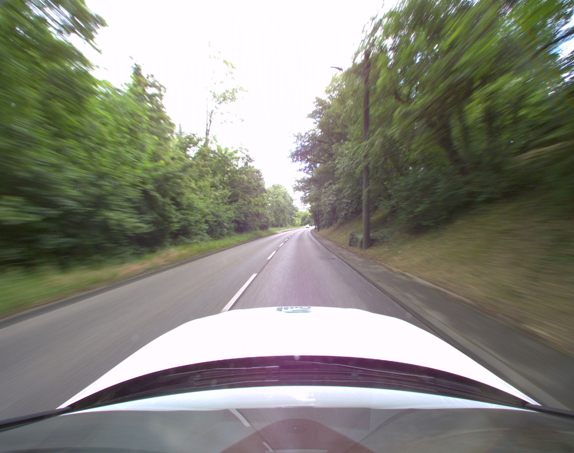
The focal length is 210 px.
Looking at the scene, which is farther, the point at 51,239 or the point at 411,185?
the point at 411,185

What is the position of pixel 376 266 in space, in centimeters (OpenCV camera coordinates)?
(280, 135, 705)

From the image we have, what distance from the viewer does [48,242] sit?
5574 mm

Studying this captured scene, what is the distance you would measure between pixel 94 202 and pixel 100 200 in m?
0.63

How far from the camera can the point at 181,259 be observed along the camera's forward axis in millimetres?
9038

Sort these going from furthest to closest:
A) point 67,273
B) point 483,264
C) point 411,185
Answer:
point 411,185 > point 67,273 > point 483,264

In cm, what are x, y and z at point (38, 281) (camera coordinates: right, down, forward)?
(-494, 108, 420)

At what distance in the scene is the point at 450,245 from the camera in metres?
6.37

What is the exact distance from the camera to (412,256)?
24.1 ft

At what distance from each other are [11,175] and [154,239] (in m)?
5.46

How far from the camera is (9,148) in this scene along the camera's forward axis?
170 inches

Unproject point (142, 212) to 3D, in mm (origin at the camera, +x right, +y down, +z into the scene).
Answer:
(-6754, -579, 9782)

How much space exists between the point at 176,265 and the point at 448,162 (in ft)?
37.1

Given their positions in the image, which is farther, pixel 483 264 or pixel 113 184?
pixel 113 184

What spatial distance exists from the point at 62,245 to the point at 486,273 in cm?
1046

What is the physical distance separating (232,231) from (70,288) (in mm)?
15178

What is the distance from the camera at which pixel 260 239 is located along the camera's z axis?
2407 centimetres

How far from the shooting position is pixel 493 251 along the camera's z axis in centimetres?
508

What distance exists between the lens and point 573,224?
4.20 m

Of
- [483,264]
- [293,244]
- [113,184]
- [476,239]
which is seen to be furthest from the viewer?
[293,244]

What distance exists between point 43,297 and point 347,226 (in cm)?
2103

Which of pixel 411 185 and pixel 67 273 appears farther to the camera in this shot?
pixel 411 185

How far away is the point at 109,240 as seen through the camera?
7152 millimetres
